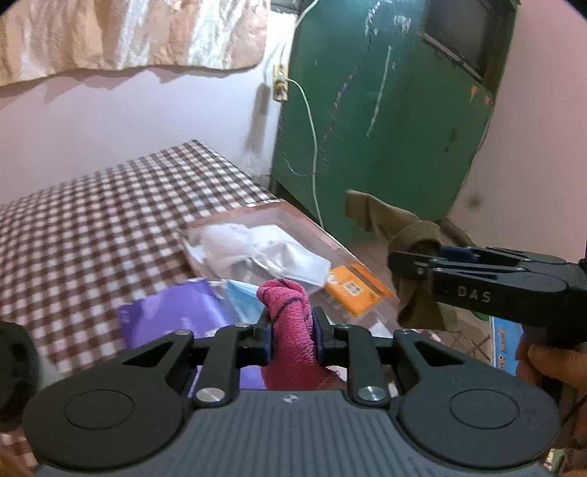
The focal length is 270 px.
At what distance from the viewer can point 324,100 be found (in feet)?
2.626

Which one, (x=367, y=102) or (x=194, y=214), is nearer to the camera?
(x=194, y=214)

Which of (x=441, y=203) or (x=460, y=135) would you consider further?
(x=441, y=203)

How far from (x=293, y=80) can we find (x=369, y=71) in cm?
33.9

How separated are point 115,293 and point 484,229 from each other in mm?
1402

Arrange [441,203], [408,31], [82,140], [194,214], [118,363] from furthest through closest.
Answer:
[441,203], [82,140], [408,31], [194,214], [118,363]

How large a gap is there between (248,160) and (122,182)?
0.747m

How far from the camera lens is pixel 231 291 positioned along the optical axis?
244mm

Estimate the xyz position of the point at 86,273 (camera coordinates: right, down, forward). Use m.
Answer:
(-0.258, 0.032, 0.256)

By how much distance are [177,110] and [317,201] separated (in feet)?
2.024

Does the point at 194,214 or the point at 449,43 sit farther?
the point at 449,43

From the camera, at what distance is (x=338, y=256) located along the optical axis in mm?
351

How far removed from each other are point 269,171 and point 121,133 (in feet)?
2.167

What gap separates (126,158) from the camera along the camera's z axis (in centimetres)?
81.3

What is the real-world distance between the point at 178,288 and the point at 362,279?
21.4cm

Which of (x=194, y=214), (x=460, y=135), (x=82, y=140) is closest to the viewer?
(x=194, y=214)

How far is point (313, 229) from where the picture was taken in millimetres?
373

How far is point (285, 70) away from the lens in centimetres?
86.0

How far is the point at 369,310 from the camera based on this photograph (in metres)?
0.287

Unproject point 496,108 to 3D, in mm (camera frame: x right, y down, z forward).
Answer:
(904, -631, 857)

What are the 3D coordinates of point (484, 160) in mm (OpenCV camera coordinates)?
(871, -407, 994)

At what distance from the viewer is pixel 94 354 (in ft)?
0.636

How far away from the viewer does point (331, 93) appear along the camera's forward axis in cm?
76.9
